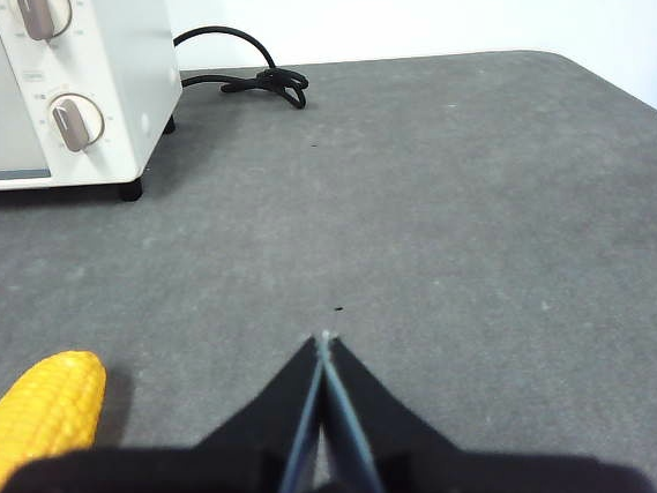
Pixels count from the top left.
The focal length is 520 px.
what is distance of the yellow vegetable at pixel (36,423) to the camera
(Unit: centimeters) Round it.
21 cm

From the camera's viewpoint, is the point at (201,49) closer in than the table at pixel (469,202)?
no

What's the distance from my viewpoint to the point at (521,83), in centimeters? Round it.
65 cm

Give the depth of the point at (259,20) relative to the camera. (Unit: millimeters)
706 mm

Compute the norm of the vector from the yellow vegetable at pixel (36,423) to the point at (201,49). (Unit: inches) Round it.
25 in

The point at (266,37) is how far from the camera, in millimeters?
721 mm

